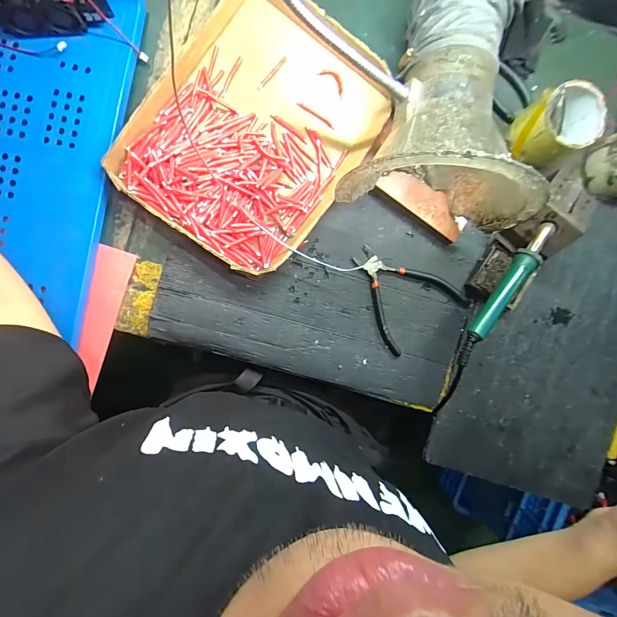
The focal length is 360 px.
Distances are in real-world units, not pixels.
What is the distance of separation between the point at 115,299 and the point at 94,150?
0.182m

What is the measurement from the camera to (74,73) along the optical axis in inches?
17.01

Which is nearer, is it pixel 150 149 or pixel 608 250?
pixel 150 149

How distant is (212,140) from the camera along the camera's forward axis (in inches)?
17.34

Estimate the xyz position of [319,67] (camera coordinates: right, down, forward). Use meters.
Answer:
(0.015, -0.318, 0.470)

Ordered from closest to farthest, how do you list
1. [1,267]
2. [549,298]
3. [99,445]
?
1. [99,445]
2. [1,267]
3. [549,298]

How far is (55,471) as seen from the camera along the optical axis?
0.654 ft

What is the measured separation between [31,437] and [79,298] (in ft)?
0.842

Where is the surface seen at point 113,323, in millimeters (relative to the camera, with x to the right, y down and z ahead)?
(-249, 20, 455)

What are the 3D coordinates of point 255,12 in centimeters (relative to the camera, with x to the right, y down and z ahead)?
(-6.8, -38.1, 45.7)

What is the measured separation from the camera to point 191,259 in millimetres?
464

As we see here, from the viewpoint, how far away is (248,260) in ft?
1.474

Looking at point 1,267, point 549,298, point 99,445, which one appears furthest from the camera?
point 549,298

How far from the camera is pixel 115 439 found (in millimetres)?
249

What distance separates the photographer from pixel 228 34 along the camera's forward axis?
452 millimetres

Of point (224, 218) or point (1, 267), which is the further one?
point (224, 218)

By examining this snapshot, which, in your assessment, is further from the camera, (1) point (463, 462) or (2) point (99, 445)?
(1) point (463, 462)

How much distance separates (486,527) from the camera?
80.2cm

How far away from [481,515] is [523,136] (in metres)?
0.787

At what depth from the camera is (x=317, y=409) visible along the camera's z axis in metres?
0.502

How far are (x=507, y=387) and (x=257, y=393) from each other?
35.1 cm

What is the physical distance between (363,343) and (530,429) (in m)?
0.266

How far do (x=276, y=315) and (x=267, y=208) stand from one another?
139mm
